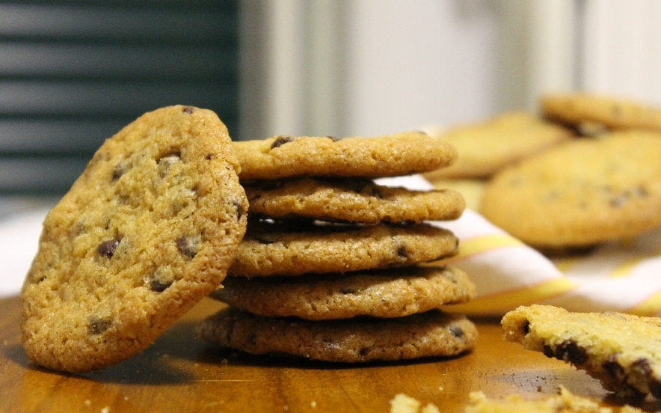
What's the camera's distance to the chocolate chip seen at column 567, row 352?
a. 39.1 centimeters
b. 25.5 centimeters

b. 25.5 centimeters

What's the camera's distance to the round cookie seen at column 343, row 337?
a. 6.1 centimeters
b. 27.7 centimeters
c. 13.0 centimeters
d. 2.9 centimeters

b. 27.7 centimeters

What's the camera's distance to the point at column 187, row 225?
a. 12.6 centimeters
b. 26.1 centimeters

b. 26.1 centimeters

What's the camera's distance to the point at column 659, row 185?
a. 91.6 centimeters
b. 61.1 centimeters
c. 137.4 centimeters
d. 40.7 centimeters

d. 40.7 centimeters

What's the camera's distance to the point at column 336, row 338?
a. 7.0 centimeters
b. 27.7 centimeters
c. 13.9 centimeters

b. 27.7 centimeters

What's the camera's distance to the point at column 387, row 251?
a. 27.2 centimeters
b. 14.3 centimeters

a. 27.2 centimeters

